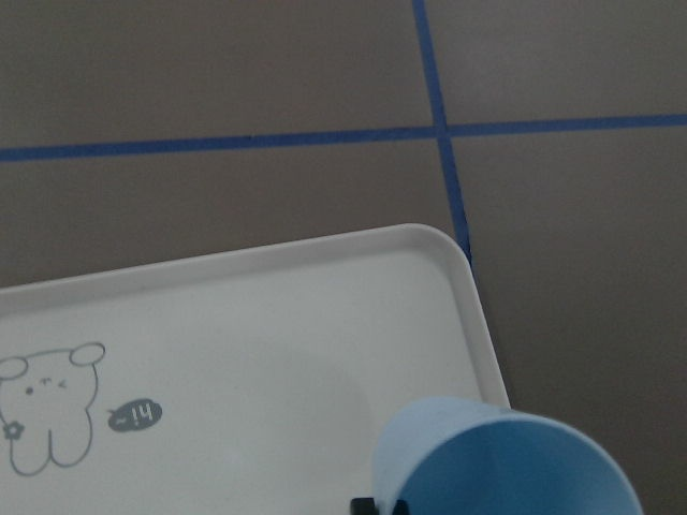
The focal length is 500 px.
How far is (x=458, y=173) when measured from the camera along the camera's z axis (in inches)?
13.46

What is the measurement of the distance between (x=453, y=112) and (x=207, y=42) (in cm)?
18.6

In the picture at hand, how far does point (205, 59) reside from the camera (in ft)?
1.176

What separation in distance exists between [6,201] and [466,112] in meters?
0.311

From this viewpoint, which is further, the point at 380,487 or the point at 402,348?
the point at 402,348

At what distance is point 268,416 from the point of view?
0.911 feet

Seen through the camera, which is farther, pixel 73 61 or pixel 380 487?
pixel 73 61

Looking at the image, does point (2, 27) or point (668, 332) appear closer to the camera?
point (668, 332)

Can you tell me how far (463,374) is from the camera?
29.3cm

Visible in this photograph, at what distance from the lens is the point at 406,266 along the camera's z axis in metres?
0.313

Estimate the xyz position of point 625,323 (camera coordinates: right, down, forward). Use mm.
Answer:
(177, 40, 314)

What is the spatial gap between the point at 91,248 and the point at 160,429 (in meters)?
0.118

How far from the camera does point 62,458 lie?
10.33 inches

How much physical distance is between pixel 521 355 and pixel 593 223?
108 millimetres

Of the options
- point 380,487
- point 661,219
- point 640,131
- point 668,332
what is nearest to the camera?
point 380,487

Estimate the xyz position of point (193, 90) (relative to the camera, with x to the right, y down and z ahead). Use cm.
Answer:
(-10.5, -11.9, 34.9)

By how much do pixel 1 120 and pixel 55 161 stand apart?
0.050 meters

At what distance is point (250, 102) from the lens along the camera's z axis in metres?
0.349

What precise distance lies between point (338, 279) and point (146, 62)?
0.210 m

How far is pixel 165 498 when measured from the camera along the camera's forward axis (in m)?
0.260

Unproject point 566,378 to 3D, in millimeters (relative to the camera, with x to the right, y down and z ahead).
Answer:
(133, 71, 299)

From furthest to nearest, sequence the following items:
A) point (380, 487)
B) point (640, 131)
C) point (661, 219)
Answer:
1. point (640, 131)
2. point (661, 219)
3. point (380, 487)

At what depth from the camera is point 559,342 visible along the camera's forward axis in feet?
1.005
